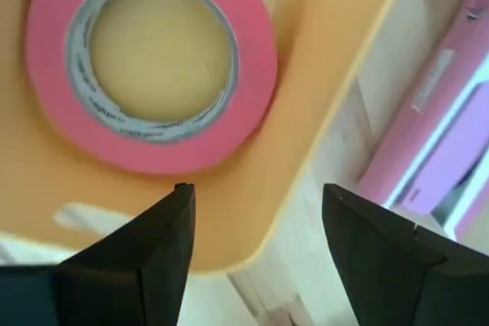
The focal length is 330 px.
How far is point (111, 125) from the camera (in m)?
0.174
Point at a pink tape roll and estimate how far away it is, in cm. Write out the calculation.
Position in the image: (149, 147)
Endpoints: (27, 64), (276, 64)
Size in pixels = 276 − 27 = 249 px
True size ≈ 11.8 cm
Depth = focal length × true size ÷ size in pixels = 330 × 11.8 ÷ 249 = 15.6 cm
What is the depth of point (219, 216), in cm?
16.4
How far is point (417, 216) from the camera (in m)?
0.243
